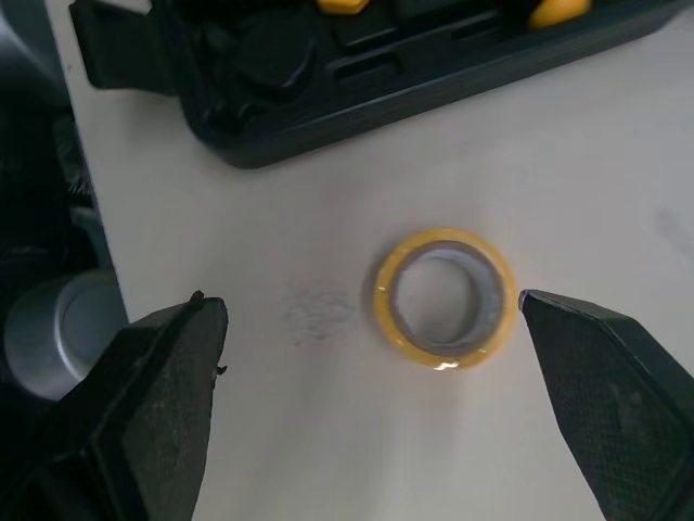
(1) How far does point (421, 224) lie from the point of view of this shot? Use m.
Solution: It's about 0.146 m away.
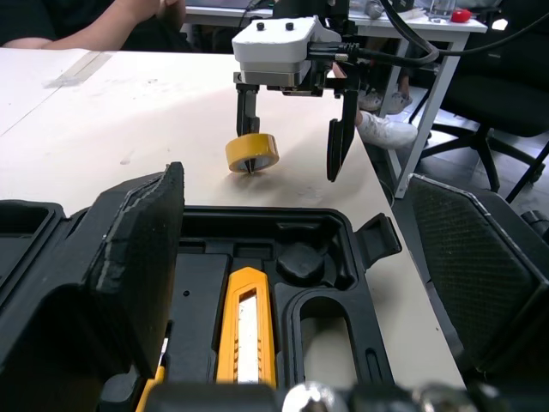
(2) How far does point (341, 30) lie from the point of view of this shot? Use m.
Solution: It's about 0.266 m away.
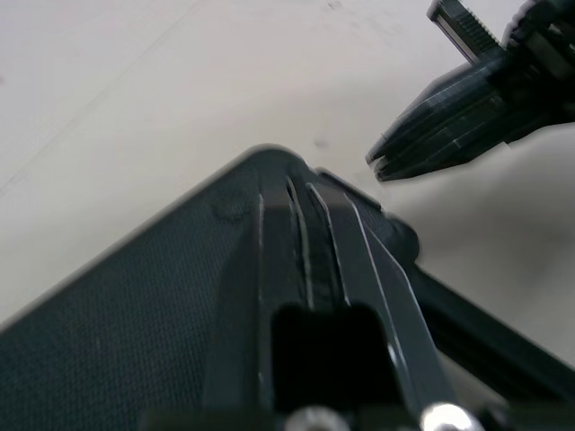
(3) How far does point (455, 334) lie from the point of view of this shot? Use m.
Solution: It's about 0.101 m away.
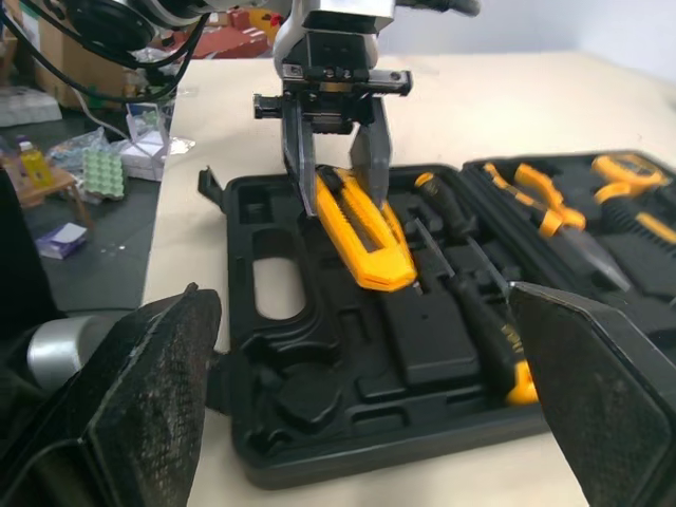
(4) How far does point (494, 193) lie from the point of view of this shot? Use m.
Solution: It's about 0.313 m away.
